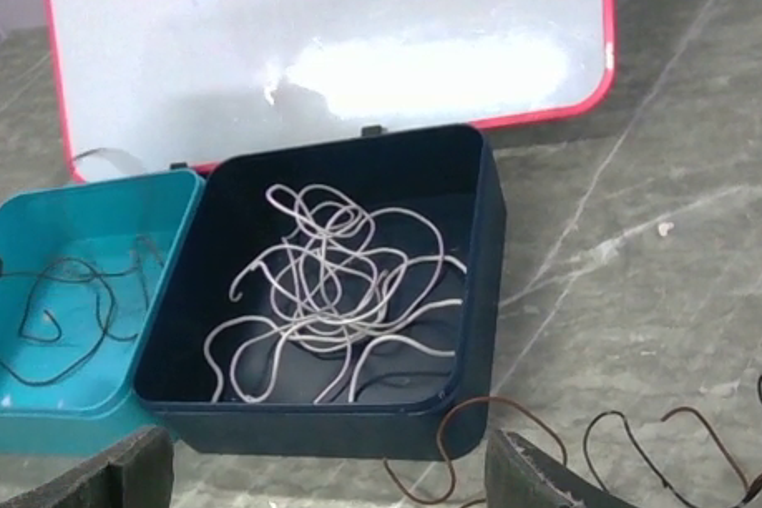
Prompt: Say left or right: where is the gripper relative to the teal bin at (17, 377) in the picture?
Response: Right

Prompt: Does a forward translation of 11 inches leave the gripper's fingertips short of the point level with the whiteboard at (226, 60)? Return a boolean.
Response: True

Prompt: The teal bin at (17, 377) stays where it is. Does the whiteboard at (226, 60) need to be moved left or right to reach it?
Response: Left

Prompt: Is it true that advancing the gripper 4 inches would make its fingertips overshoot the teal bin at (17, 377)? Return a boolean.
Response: False

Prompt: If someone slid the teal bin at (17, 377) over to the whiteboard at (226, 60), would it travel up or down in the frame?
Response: Up

